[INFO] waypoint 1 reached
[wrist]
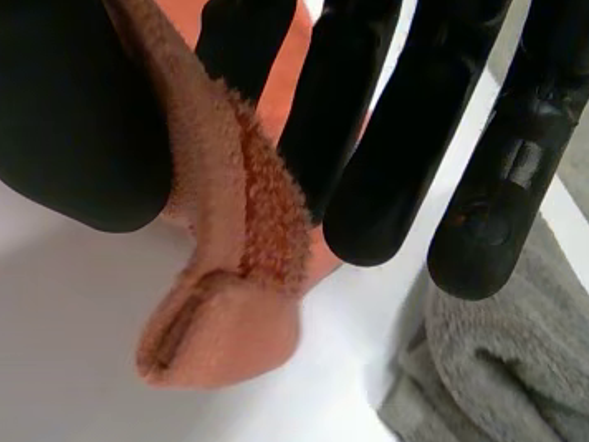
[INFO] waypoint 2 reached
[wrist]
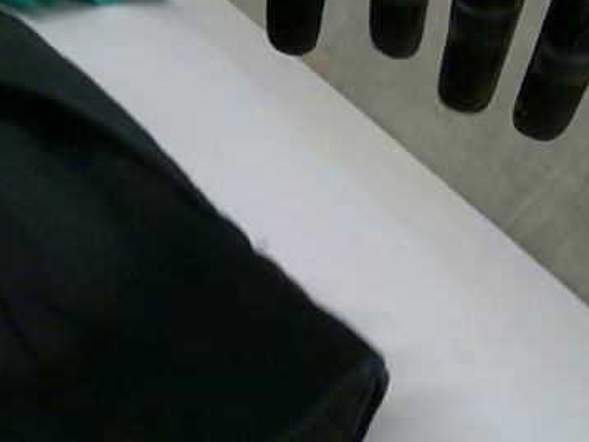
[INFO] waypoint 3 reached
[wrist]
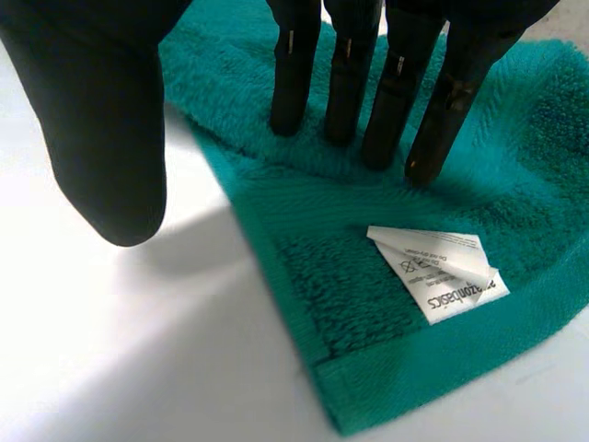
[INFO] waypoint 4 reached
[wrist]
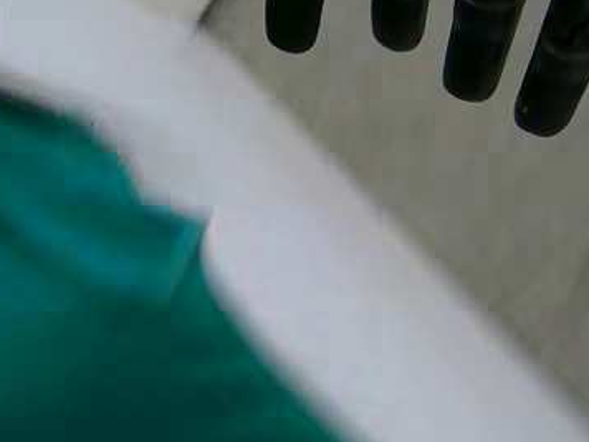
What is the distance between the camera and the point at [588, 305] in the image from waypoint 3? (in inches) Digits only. 6.1
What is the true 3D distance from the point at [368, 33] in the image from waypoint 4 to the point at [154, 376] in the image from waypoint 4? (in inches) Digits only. 23.1
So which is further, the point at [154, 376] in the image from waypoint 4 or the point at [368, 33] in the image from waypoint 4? point at [368, 33] in the image from waypoint 4
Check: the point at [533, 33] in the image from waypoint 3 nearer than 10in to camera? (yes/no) no
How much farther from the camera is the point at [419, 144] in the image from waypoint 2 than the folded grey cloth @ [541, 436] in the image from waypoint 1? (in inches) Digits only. 13.6
